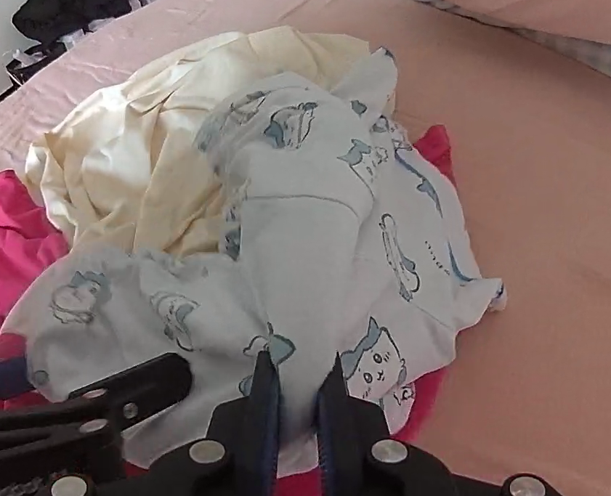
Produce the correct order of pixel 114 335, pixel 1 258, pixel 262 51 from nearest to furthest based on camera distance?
1. pixel 114 335
2. pixel 1 258
3. pixel 262 51

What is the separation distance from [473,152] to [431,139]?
50mm

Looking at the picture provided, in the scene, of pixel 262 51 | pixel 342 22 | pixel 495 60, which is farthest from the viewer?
pixel 342 22

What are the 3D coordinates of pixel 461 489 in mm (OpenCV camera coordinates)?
(28, 44, 69)

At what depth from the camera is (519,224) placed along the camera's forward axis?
30.7 centimetres

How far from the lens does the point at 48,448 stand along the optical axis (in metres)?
0.093

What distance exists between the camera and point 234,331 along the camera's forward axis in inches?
5.31

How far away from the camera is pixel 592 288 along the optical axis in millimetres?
264

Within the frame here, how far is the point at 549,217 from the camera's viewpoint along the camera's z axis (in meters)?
0.308

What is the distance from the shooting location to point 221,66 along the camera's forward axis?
36.5 cm

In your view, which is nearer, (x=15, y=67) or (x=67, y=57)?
(x=67, y=57)

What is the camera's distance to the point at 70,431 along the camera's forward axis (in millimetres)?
102

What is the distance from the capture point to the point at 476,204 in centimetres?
32.3

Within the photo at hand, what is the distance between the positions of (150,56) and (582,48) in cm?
57.1

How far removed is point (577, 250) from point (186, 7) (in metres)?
0.685

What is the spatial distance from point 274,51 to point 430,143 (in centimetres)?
15.9

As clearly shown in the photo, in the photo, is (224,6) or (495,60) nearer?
(495,60)

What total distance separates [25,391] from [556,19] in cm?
56.2

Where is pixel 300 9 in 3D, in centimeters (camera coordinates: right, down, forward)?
(-0.7, -35.9, 60.8)

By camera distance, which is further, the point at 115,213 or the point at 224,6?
the point at 224,6

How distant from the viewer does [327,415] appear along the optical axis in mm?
93

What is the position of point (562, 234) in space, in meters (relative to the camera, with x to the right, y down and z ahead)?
(0.192, -0.010, 0.296)

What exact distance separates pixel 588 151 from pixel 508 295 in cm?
20.4
